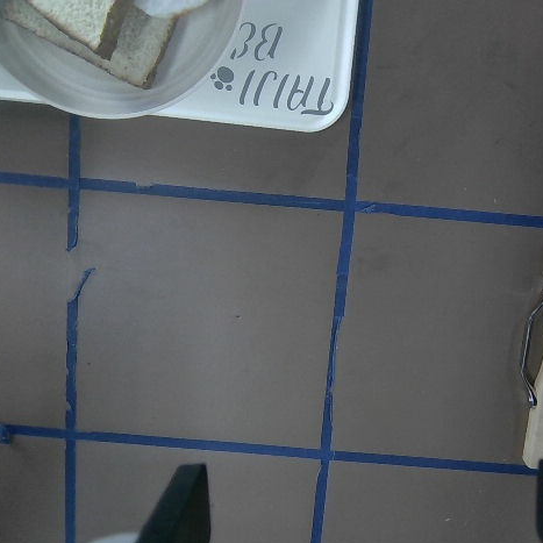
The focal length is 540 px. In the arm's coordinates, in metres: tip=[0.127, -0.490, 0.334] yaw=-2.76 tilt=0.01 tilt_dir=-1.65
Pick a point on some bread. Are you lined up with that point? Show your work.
Bread: pixel (144, 37)
Where the gripper would land: (342, 305)
Error right in the image: about -0.135 m
Error up in the image: about 0.207 m
Image right, in the arm's axes = (cos(yaw), sin(yaw)) = (cos(-2.76), sin(-2.76)) = (-0.928, -0.372)
Image up, in the arm's axes = (-sin(yaw), cos(yaw)) = (0.372, -0.928)
Move = error right * image right + error up * image up = -0.135 * (-0.928, -0.372) + 0.207 * (0.372, -0.928) = (0.202, -0.142) m
New position = tip + move = (0.127, -0.490) + (0.202, -0.142) = (0.329, -0.632) m
Distance to move = sqrt(0.202^2 + (-0.142)^2) = 0.247 m
Lined up (within 0.02 m)? 0.247 >= 0.02, so no
